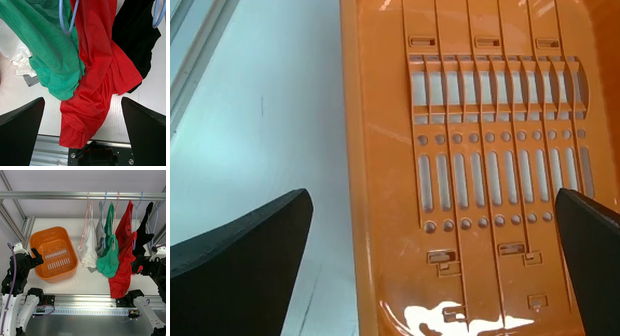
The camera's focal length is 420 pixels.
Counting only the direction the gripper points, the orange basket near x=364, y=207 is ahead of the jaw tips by 3 centimeters.
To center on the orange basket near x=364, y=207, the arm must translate left.
